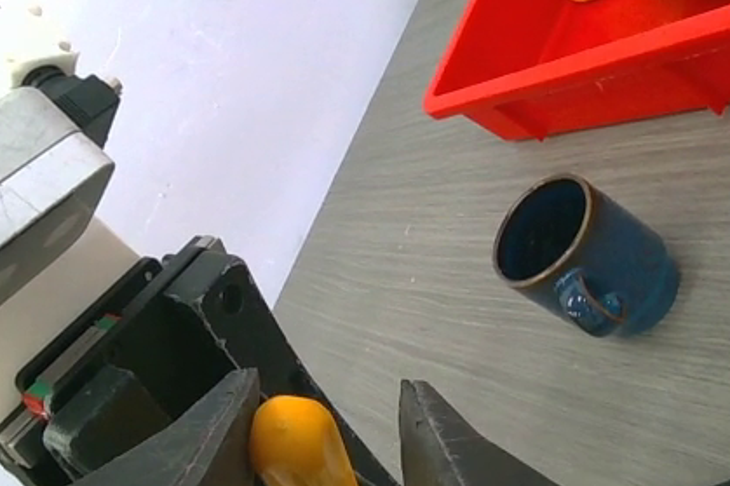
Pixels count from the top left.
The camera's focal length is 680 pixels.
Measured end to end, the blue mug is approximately 9.4 centimetres.
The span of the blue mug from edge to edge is 6.1 centimetres.
